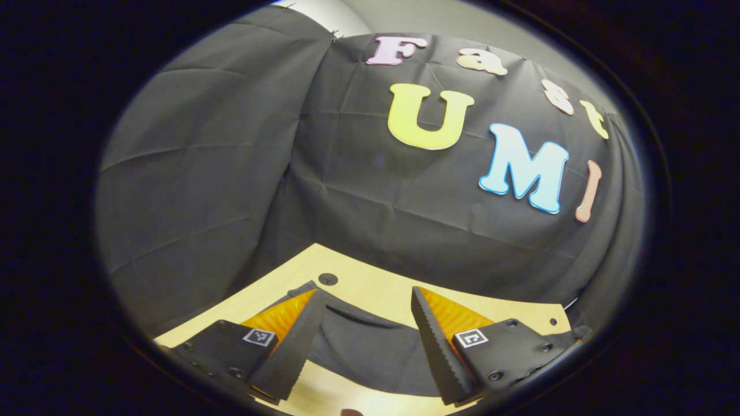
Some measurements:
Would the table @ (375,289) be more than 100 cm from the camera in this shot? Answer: no
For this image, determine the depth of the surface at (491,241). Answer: Looks like 62.0 cm.
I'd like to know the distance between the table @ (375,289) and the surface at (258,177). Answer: It's about 90.8 cm.
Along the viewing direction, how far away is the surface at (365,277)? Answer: I'd say 60.5 cm.
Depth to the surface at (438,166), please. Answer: Looks like 66.8 cm.
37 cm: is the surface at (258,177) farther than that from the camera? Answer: yes
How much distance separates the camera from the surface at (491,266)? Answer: 63.0 cm from the camera.
